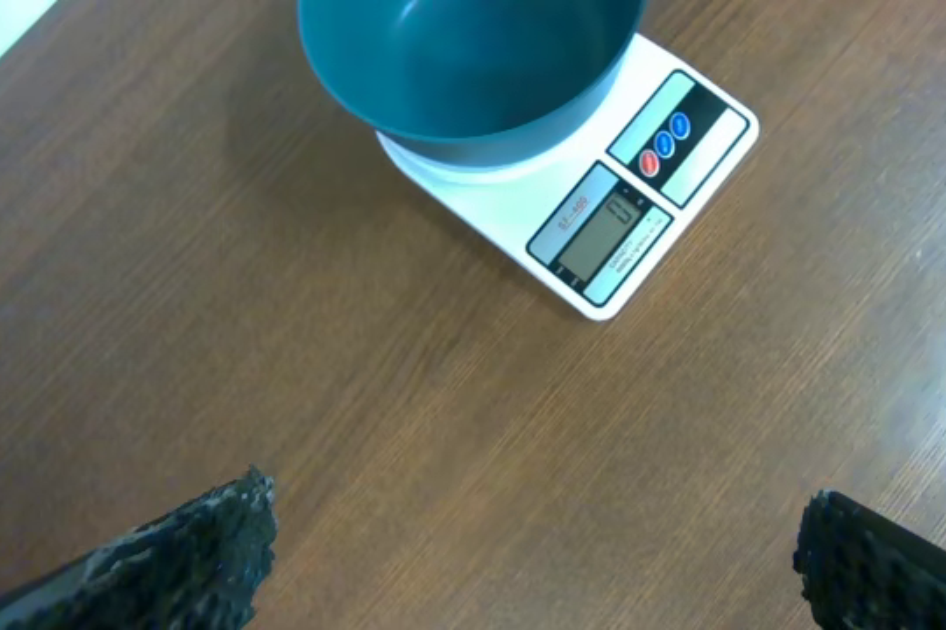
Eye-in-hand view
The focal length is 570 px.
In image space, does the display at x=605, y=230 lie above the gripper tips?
yes
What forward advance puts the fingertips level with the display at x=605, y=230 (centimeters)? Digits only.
23.9
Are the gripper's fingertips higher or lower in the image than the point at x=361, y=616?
higher
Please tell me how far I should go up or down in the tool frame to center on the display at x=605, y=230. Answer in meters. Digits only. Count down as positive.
0.026
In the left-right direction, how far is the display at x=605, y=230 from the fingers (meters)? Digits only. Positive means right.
0.034
